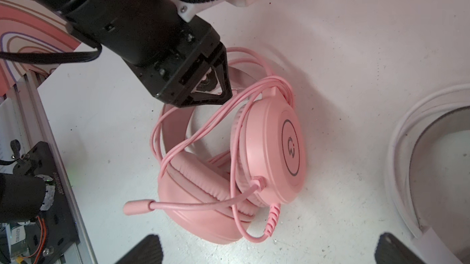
How far away does the pink earcup at pixel (273, 144) sit from the point where this was shot?
0.184 m.

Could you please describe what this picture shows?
A pink headset with a microphone and a looped cable lies on a white surface, with a black robotic gripper above it.

Estimate the left/right move needed to align the gripper with the pink earcup at pixel (273, 144).
0.006 m right.

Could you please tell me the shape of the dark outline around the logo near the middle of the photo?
The outline is round.

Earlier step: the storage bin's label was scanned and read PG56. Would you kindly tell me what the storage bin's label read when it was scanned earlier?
The storage bin's label read PG56.

